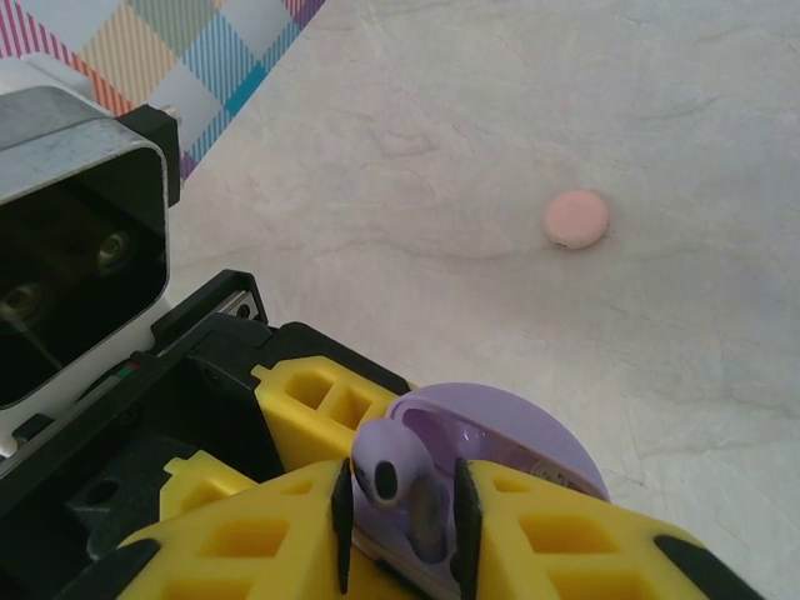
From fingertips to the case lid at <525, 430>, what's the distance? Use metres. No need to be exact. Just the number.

0.03

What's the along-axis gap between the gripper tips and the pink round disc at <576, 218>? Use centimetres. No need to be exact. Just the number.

31

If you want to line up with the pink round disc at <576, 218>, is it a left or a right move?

right

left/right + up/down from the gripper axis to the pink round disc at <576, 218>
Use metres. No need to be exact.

right 0.14 / down 0.04

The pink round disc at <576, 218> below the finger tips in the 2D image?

no

